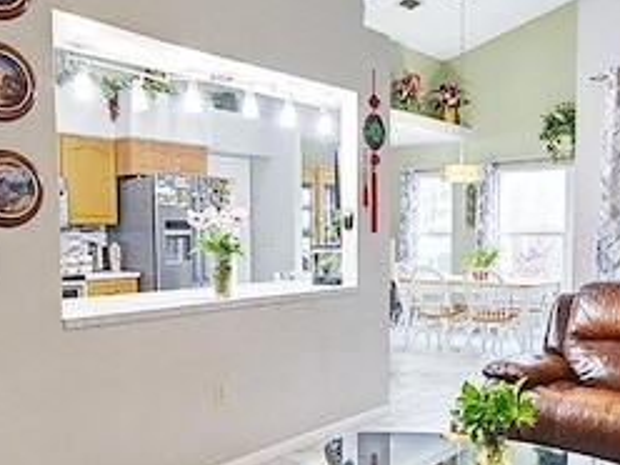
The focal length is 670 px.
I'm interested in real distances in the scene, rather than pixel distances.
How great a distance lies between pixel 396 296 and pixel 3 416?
5.98 meters

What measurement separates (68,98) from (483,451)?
5.10 metres

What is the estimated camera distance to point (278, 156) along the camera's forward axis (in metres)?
7.87

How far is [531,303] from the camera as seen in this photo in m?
6.25

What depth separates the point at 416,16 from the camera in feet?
24.7

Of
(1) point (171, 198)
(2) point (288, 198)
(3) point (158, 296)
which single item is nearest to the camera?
(3) point (158, 296)

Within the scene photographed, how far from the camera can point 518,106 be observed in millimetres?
8154

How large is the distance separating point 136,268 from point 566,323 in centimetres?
397

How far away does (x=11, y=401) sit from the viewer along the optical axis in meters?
2.50

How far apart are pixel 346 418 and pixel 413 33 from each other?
17.7ft

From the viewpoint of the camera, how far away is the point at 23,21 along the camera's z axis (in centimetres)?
258

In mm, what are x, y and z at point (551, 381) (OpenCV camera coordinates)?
(1192, 738, 3176)

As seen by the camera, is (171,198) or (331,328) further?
(171,198)

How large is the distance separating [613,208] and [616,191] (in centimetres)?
10

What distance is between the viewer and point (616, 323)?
10.7 ft

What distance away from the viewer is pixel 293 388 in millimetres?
3709

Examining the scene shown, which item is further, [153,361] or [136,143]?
[136,143]

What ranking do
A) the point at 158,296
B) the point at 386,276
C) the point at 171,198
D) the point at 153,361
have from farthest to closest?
the point at 171,198 > the point at 386,276 > the point at 158,296 > the point at 153,361

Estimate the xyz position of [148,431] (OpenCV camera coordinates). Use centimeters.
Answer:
(-71, 90, 297)

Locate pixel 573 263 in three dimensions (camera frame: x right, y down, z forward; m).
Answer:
(1.69, 0.21, 4.18)

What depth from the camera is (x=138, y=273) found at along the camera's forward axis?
6.00 m

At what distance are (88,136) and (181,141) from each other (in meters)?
0.89

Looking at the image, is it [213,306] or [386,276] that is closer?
[213,306]
